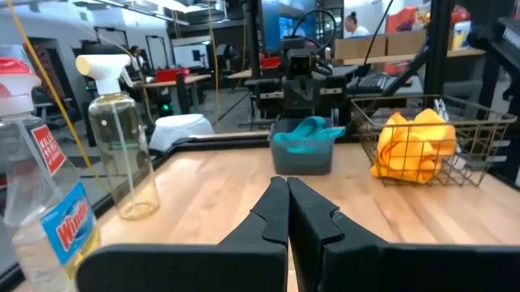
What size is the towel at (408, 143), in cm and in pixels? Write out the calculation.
Real span ~ 13.3 cm
Edges: (379, 136), (450, 155)
Apparent span = sqrt((450 - 379)**2 + (155 - 136)**2) = 73 px
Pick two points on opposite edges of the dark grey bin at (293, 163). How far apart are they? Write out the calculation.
Real span ~ 12.9 cm
Edges: (270, 147), (332, 147)
Apparent span = 332 - 270 = 62 px
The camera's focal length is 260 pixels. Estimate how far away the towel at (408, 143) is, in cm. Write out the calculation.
Depth = focal length * real span / apparent span = 260 * 13.3 / 73 = 47.4 cm
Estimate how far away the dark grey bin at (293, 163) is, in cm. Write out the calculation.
Depth = focal length * real span / apparent span = 260 * 12.9 / 62 = 54.1 cm
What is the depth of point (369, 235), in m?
0.06
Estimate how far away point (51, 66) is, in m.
5.04
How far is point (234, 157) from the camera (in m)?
0.71
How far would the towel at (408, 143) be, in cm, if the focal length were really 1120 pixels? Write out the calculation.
Depth = focal length * real span / apparent span = 1120 * 13.3 / 73 = 204.1 cm
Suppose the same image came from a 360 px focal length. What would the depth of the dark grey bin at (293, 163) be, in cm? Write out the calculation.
Depth = focal length * real span / apparent span = 360 * 12.9 / 62 = 74.9 cm
